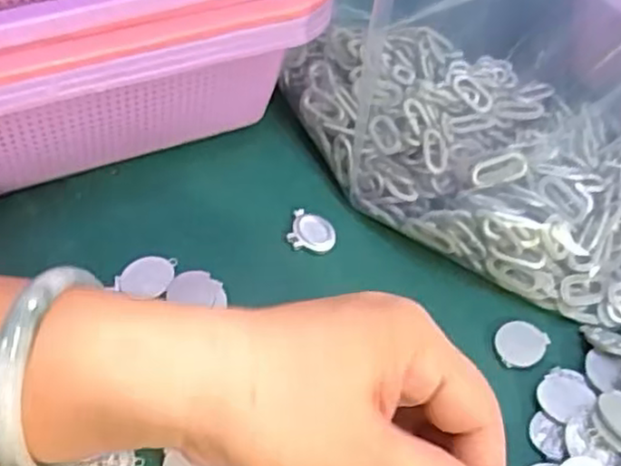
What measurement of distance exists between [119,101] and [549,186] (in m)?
0.200

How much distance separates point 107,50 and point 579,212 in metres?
0.218

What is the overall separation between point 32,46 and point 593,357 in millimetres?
268

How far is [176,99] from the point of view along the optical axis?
0.331m

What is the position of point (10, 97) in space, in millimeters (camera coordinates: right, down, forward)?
(-117, -53, 274)

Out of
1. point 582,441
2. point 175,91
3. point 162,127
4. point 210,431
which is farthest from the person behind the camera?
point 162,127

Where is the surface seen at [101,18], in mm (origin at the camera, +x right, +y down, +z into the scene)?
(-84, -87, 285)

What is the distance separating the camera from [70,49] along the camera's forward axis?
0.278m

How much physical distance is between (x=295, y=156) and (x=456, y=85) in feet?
0.316

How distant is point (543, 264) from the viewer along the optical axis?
1.046 ft

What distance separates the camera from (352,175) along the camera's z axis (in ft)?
1.209

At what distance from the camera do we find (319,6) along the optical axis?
32.3 centimetres

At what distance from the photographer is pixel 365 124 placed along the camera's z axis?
368mm

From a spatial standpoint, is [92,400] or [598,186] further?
[598,186]

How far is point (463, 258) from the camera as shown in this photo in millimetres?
340

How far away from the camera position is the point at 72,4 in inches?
11.06

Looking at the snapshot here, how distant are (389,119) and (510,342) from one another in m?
0.131

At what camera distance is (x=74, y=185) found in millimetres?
361

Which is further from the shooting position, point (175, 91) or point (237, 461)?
point (175, 91)

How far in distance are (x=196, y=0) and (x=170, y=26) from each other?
0.054ft

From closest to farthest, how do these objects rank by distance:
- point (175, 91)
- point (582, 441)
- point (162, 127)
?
1. point (582, 441)
2. point (175, 91)
3. point (162, 127)

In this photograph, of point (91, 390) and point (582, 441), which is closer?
point (91, 390)

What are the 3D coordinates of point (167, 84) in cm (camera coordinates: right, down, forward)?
(-6.3, -6.5, 31.1)
